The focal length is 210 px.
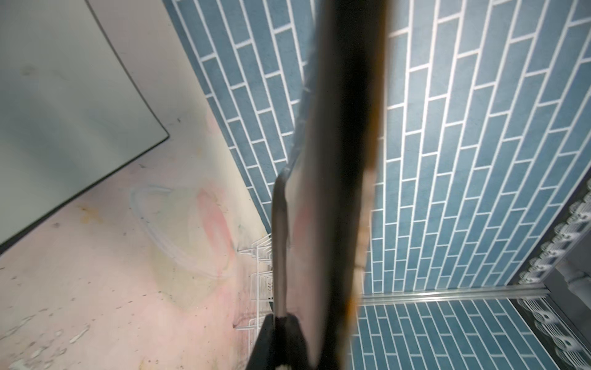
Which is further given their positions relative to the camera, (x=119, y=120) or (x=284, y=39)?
(x=284, y=39)

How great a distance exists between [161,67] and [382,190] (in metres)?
0.57

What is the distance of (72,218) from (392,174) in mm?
613

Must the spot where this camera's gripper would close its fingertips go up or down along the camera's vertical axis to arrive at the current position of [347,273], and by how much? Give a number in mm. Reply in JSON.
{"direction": "up", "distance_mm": 31}

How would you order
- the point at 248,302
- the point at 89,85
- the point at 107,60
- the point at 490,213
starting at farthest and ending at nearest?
the point at 490,213 → the point at 248,302 → the point at 107,60 → the point at 89,85

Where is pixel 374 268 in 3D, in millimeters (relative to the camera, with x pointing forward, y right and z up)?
(807, 340, -240)

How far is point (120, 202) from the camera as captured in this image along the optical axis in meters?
0.24

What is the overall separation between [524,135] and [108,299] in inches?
31.41

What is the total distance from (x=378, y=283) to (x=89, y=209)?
0.93m

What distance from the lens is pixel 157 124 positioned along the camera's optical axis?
0.27m

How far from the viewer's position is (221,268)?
0.42m

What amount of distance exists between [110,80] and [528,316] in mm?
1281

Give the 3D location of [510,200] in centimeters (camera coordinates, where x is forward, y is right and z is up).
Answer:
(56.9, 61.3, 0.5)

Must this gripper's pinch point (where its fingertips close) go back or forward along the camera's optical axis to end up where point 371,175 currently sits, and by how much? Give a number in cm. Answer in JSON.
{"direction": "back", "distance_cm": 3.5}

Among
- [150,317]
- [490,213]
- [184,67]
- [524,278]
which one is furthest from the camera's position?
[524,278]

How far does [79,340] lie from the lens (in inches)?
7.52

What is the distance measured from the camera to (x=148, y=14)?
1.085ft

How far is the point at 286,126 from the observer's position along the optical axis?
50.5cm

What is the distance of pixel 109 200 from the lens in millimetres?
234

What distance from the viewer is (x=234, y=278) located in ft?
1.50

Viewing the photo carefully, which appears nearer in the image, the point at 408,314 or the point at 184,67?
the point at 184,67

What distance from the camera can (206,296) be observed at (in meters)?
0.36

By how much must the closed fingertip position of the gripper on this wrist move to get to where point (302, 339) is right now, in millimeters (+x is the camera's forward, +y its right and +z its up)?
(-20, 6, 6)

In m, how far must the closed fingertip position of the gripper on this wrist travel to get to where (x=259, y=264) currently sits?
0.52

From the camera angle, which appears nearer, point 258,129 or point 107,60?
point 107,60

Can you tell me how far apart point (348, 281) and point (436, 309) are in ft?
3.45

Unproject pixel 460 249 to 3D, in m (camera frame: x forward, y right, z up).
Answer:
(0.704, 0.588, -0.148)
